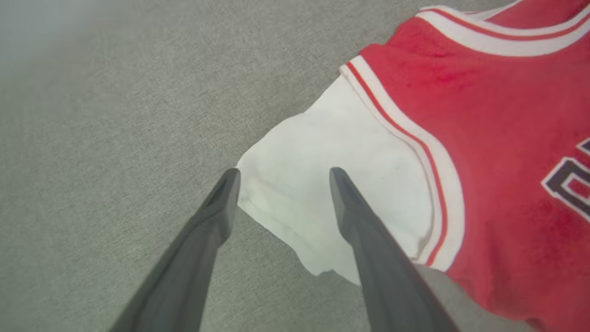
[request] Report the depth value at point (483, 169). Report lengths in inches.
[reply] Approx. 5.2 in
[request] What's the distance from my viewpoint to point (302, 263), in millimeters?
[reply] Approx. 148 mm
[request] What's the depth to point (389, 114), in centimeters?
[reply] Approx. 15.4 cm
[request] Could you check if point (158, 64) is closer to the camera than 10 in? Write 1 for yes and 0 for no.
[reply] 1
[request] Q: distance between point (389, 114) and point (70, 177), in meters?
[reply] Approx. 0.244 m
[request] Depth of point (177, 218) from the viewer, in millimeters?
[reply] Approx. 156 mm
